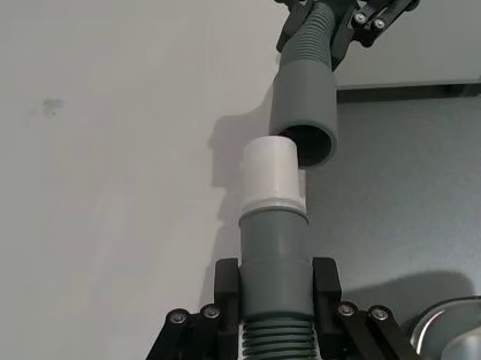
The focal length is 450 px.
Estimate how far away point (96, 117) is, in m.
0.310
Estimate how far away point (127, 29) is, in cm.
34.2
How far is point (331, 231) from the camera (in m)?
1.096
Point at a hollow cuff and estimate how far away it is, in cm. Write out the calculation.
Pixel: (303, 107)
Endpoints: (270, 113), (336, 113)
Span in the image = 336 - 270 = 66 px
True span ≈ 3.0 cm
Distance = focal length · true span / span in the image = 450 · 3.0 / 66 = 20.5 cm
